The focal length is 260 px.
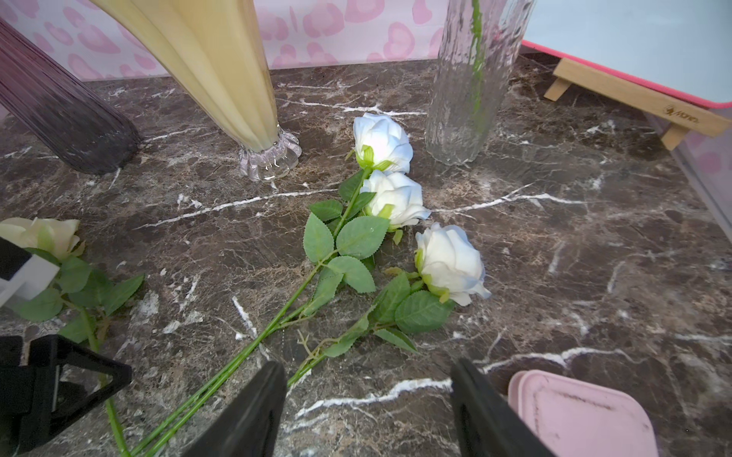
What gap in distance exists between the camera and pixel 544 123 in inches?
14.55

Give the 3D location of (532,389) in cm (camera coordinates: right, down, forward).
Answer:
(13.3, 11.7, 20.1)

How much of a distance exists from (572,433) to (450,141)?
0.279 metres

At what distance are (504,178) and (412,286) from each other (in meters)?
0.193

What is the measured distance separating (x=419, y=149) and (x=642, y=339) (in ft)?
0.981

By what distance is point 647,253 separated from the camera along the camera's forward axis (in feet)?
0.891

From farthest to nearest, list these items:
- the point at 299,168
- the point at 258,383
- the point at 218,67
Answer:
the point at 299,168
the point at 218,67
the point at 258,383

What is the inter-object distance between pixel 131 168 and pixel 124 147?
0.032m

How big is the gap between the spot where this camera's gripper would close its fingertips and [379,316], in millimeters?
156

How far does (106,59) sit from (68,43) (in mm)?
62

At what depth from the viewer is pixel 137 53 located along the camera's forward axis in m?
0.529

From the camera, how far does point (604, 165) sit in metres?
0.328

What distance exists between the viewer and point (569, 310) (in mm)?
253

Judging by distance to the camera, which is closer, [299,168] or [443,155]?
[443,155]

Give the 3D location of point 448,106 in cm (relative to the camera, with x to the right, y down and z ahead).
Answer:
(9.7, -12.8, 28.9)

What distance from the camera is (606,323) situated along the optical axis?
0.245 meters

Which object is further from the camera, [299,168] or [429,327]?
[299,168]

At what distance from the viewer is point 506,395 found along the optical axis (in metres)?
0.225

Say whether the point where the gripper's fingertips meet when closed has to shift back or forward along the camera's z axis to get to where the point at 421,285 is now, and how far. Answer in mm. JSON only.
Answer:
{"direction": "forward", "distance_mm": 160}

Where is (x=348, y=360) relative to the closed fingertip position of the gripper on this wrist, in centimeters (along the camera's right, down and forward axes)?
(-1.5, 6.8, 15.3)

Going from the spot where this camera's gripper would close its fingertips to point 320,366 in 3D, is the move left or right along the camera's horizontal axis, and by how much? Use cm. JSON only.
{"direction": "left", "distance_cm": 4.2}

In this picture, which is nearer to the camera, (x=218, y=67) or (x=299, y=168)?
(x=218, y=67)

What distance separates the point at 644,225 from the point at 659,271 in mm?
52

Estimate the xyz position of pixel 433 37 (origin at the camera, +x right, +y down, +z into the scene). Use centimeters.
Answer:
(13.1, -33.3, 47.9)

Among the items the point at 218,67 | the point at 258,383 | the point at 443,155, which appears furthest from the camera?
the point at 443,155

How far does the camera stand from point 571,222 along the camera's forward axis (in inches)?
11.64

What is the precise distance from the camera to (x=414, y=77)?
0.447 m
